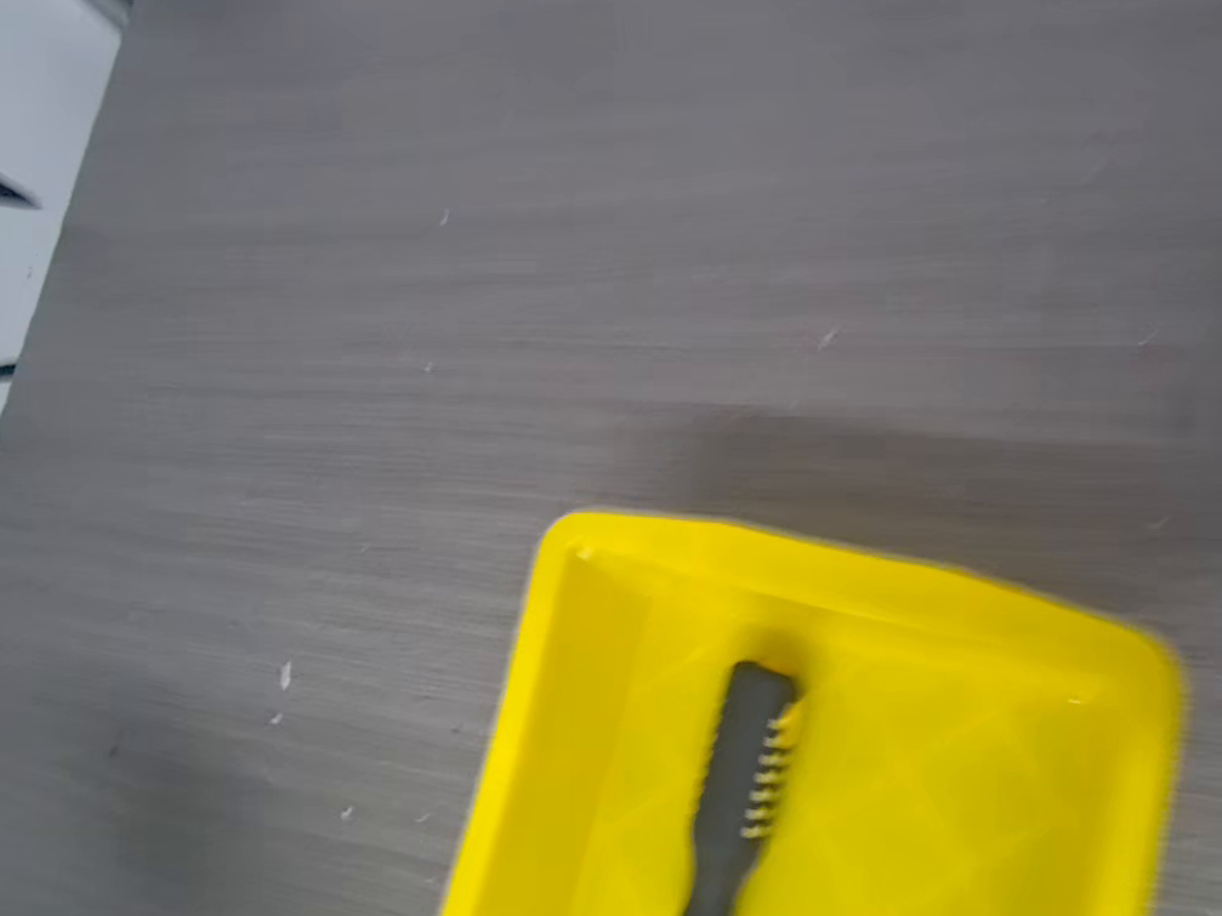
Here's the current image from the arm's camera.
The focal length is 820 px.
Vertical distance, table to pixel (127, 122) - 0.0 centimeters.
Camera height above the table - 29.0 centimeters.
